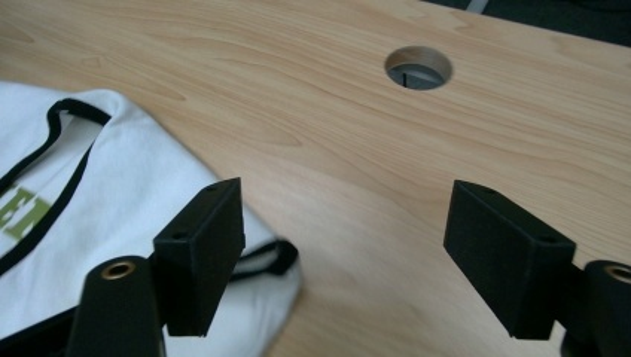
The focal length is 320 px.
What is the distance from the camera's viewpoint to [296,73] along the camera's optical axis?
0.800 ft

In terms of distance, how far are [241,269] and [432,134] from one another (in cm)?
14.1

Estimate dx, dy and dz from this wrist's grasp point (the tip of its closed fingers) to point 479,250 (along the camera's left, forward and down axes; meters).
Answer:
(-0.035, -0.026, 0.013)

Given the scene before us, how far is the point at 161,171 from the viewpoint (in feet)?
0.614

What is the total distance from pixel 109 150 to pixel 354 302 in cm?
16.0

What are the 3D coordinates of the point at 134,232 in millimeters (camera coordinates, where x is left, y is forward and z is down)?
(100, 178, 30)

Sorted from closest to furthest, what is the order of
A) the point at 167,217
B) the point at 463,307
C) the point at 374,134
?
the point at 463,307 < the point at 167,217 < the point at 374,134

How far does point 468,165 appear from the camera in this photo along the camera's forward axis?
191mm

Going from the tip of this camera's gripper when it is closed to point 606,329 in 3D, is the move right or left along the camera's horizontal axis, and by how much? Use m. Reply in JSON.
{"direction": "right", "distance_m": 0.040}

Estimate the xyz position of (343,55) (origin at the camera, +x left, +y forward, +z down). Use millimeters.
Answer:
(-22, 252, -95)

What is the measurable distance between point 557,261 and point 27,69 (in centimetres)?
36.8

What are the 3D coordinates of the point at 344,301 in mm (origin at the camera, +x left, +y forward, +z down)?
(-14, 156, 59)

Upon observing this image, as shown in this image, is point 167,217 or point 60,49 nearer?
point 167,217

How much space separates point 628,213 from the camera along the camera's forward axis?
170 mm

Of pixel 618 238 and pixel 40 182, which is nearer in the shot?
pixel 618 238

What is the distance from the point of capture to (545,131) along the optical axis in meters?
0.201

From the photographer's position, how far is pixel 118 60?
0.267m

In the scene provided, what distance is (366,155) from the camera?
0.200 m

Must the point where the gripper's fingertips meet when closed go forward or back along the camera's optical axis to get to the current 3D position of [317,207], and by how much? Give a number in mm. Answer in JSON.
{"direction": "forward", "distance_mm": 71}

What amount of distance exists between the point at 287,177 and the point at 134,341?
15.0 cm

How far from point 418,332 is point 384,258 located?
37 millimetres

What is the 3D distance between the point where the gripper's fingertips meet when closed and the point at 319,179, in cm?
8.1

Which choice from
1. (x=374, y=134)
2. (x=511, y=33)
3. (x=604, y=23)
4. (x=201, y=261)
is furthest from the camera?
(x=604, y=23)

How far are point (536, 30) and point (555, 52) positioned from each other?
0.029 m

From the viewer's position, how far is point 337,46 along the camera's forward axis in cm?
25.8

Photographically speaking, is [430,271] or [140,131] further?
[140,131]

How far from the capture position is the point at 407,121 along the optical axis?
213 mm
